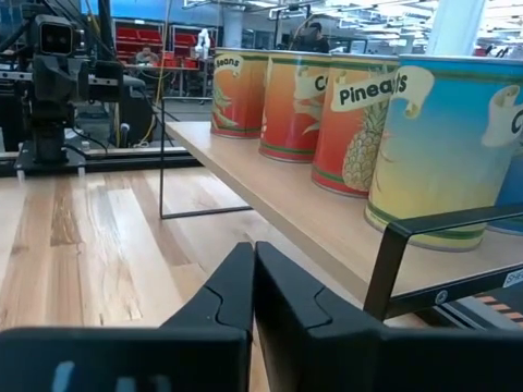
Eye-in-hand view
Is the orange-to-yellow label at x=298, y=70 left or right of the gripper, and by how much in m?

0.061 m to the right.

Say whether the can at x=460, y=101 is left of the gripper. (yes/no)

No.

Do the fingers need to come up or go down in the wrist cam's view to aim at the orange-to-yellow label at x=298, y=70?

Up.

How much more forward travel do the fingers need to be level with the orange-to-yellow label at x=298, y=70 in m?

0.242 m.

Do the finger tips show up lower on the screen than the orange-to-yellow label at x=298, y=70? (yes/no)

Yes.

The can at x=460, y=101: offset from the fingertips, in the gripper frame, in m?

0.109 m to the right, 0.039 m up, 0.083 m forward.

